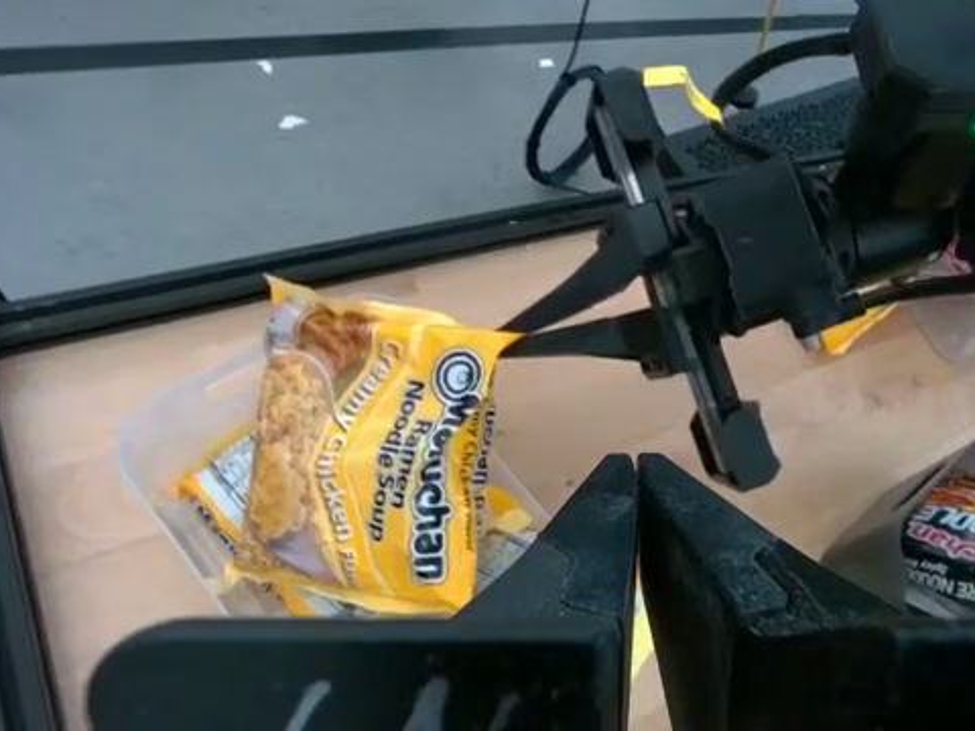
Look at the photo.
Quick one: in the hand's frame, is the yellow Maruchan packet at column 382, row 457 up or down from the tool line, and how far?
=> 7.3 cm down.
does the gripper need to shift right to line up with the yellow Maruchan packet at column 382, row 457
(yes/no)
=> No.
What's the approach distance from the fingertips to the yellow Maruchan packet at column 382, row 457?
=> 15.0 cm forward.
